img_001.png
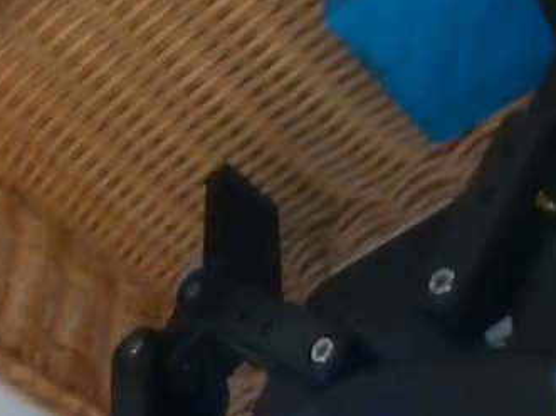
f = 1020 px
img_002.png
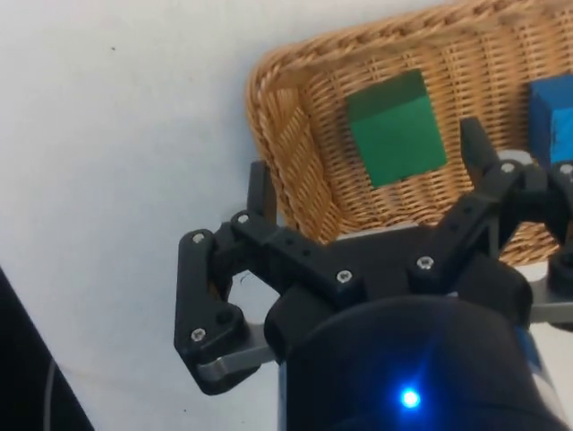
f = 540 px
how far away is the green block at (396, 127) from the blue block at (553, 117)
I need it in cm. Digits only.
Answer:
9.3
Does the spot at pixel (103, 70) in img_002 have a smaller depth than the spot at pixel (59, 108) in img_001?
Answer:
no
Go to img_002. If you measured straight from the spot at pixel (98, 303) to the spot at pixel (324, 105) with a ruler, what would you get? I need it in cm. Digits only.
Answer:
30.0
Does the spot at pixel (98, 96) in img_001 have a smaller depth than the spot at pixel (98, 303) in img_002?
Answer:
yes
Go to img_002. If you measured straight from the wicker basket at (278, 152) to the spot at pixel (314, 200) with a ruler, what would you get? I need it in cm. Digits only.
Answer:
6.2
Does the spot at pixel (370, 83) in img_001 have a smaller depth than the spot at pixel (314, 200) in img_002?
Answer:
yes
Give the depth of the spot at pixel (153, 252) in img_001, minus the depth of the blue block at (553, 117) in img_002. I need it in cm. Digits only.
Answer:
5.0
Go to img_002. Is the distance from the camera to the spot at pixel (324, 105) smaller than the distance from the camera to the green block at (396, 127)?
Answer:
no
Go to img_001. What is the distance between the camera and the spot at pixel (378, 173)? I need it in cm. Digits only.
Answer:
35.0
